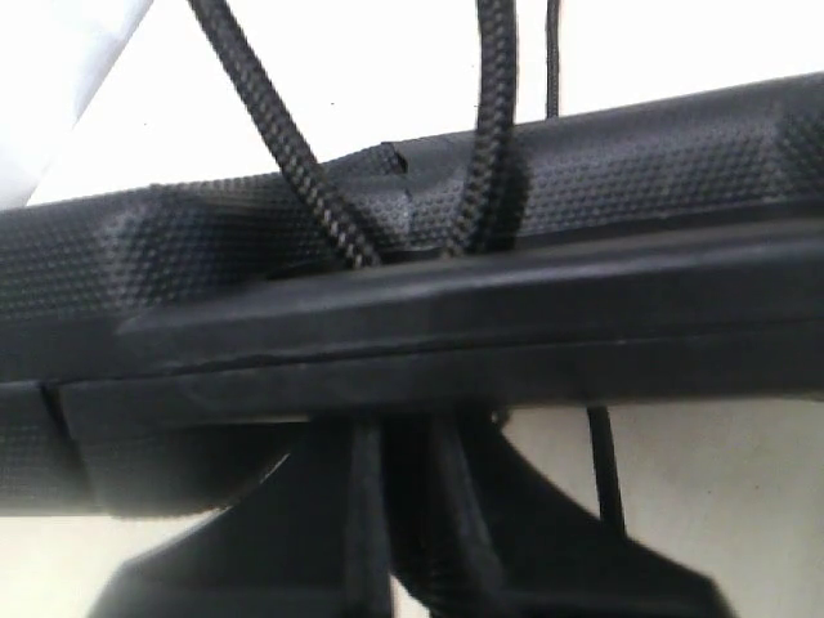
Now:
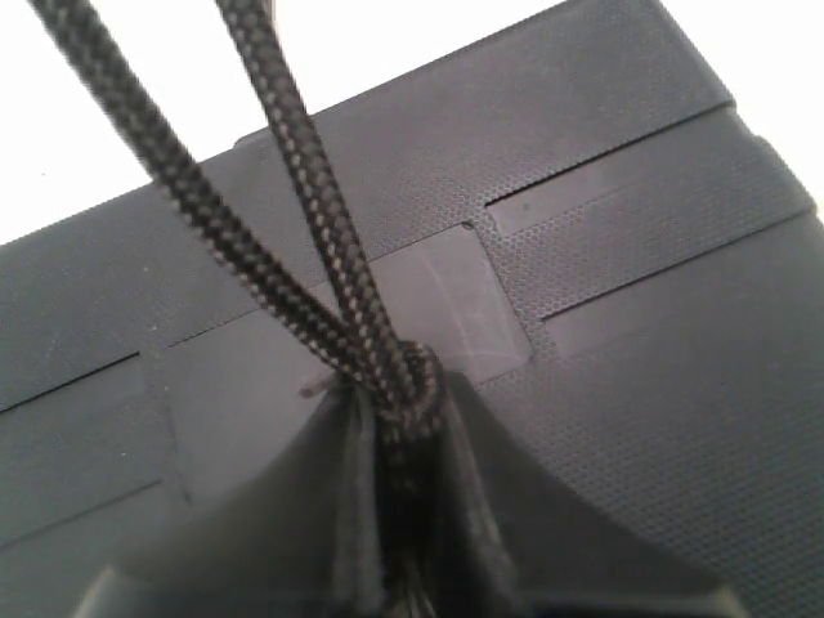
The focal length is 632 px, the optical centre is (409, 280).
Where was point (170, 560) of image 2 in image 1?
on the gripper
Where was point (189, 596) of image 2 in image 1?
on the gripper
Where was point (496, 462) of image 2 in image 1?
on the gripper
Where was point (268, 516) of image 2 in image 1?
on the gripper
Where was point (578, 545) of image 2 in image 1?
on the gripper
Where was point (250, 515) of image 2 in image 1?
on the gripper
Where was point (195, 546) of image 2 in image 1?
on the gripper
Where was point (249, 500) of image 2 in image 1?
on the gripper
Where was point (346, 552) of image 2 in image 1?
on the gripper
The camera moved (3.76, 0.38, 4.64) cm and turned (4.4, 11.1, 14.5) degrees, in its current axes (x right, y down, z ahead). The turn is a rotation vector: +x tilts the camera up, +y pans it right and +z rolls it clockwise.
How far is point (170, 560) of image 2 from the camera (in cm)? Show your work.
In image 1: it moves with the camera, so can't triangulate
Depth by eye ≈ 5.7 cm
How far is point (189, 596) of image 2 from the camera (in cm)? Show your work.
In image 1: it moves with the camera, so can't triangulate
Depth by eye ≈ 4.9 cm
